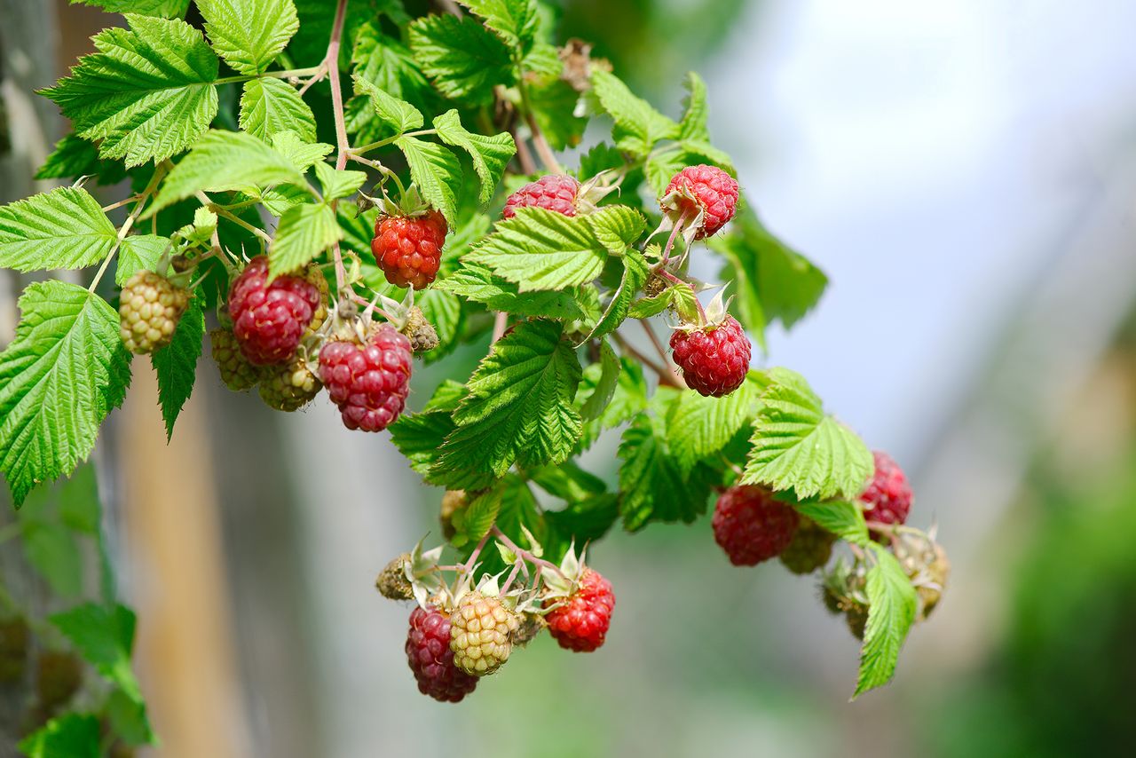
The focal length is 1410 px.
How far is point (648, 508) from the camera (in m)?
0.359
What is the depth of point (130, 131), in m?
0.304
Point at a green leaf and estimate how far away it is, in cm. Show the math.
Location: (141, 91)
Opposite edges: (71, 118), (216, 57)
Size in pixels = √((216 - 71)² + (118 - 57)²) = 157 px
Physical size ≈ 3.4 cm
Depth = focal length · physical size / size in pixels = 1410 · 3.4 / 157 = 30.5 cm
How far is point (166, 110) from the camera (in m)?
0.308
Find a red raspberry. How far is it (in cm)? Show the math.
Location: (271, 312)
Opposite edges: (267, 258), (268, 364)
Size in pixels = √((268 - 267)² + (364 - 258)²) = 106 px
Physical size ≈ 2.0 cm
Depth = focal length · physical size / size in pixels = 1410 · 2.0 / 106 = 26.6 cm
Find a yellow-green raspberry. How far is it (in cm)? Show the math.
Location: (482, 633)
Opposite edges: (477, 675), (484, 596)
Size in pixels = √((484 - 477)² + (675 - 596)²) = 79 px
Physical size ≈ 1.7 cm
Depth = focal length · physical size / size in pixels = 1410 · 1.7 / 79 = 30.3 cm
